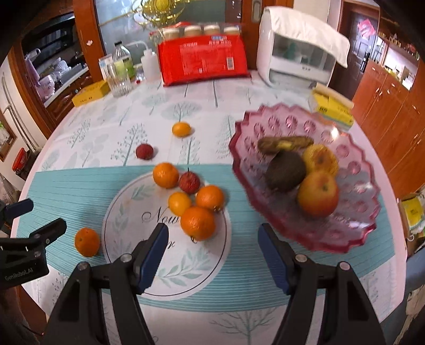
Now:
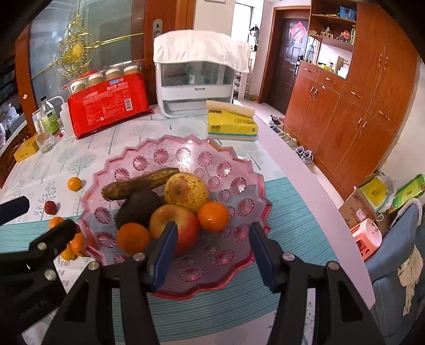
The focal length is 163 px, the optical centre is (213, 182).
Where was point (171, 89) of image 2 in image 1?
[281, 61]
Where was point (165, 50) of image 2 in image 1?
[282, 23]
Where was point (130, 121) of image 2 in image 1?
[229, 80]
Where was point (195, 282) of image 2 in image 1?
[346, 240]
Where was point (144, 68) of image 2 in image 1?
[242, 33]
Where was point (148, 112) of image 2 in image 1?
[246, 76]
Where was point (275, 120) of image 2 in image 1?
hidden
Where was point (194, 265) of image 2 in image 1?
[333, 227]
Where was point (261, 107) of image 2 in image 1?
hidden
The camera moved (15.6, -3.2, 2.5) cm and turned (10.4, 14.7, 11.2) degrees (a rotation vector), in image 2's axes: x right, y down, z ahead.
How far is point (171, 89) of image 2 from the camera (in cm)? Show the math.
Same point in image 1: (281, 61)
Lens distortion: too large to triangulate
Depth by eye ≈ 40.9 cm
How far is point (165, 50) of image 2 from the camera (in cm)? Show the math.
Same point in image 1: (282, 23)
Lens distortion: too large to triangulate
Depth by eye ≈ 31.2 cm
